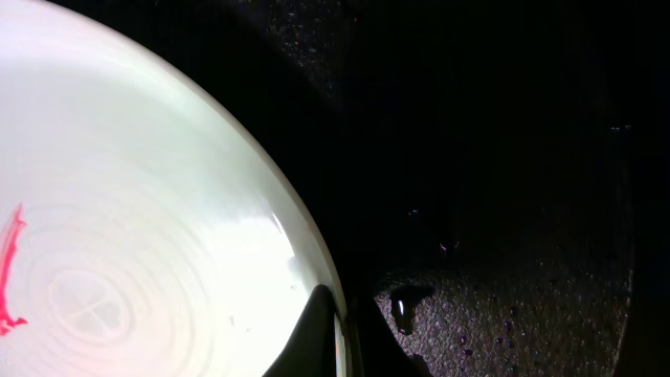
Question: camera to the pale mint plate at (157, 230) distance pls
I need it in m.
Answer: 0.104

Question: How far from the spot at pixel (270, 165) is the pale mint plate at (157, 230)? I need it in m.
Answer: 0.043

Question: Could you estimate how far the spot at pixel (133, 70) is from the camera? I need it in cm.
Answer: 9.2

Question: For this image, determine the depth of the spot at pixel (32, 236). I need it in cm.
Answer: 11.1

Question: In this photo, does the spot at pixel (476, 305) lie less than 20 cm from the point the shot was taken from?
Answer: Yes

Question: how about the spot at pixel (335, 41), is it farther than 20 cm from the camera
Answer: No

